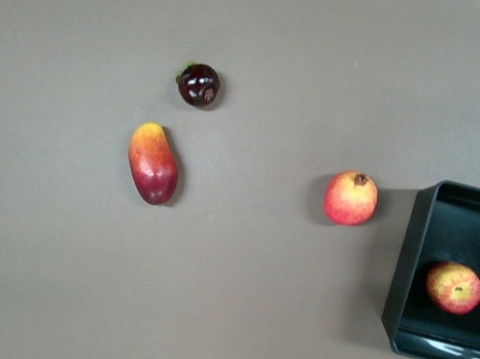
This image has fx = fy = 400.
the apple at column 352, row 193 width (real): 7.3 centimeters
camera depth of the apple at column 352, row 193: 55.0 centimeters
true distance the apple at column 352, row 193 to the box at column 476, row 227: 22.2 centimeters
